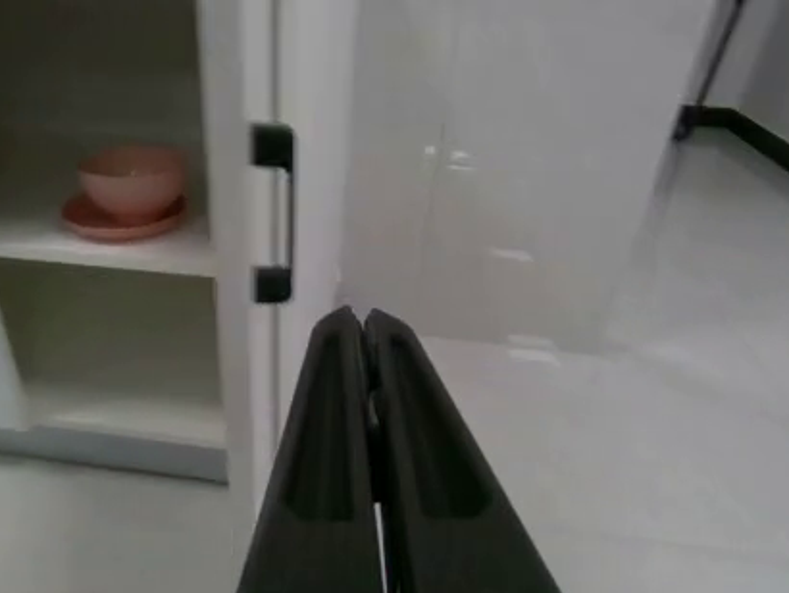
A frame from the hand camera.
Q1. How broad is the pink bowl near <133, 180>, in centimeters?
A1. approximately 13.0 centimeters

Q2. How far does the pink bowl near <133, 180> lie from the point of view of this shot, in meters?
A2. approximately 0.781 meters

